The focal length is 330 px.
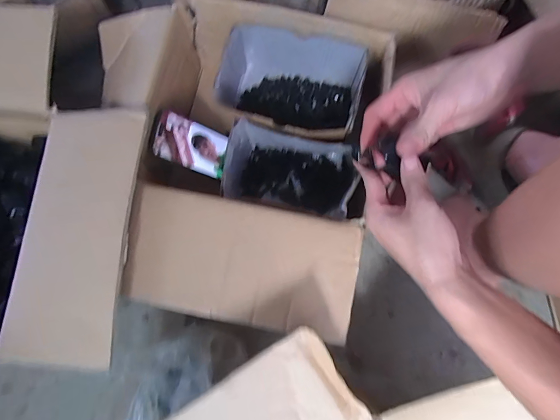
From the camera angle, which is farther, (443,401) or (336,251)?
(336,251)

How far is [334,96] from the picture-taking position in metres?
0.562

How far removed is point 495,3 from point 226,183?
48.1 centimetres

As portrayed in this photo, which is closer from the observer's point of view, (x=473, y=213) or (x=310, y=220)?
(x=310, y=220)

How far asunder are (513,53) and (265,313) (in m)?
0.347

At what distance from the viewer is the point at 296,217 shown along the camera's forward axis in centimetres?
39.7

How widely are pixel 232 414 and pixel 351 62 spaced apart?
0.497m

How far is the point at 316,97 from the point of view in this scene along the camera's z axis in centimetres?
56.9

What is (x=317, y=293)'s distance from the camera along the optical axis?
0.385 meters

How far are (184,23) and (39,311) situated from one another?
43.6 cm

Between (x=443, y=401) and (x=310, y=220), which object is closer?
(x=443, y=401)

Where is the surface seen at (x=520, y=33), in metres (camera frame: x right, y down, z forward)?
(0.209, -0.153, 0.284)

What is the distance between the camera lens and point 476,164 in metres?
0.517

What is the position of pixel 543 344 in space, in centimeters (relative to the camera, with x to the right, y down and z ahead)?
(20.3, 10.4, 25.3)

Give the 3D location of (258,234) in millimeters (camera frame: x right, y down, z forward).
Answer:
(-26, 29, 388)

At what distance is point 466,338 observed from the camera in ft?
0.901

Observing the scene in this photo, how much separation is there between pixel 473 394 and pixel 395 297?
22.4 centimetres

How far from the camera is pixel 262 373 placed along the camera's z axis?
1.028 feet

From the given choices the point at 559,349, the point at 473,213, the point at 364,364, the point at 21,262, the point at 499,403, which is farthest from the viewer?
the point at 364,364

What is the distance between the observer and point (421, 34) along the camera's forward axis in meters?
0.506

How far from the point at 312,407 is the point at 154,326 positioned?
262mm

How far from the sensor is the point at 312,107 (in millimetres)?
573

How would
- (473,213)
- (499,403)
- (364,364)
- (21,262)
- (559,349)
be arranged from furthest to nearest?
(364,364) → (473,213) → (21,262) → (499,403) → (559,349)
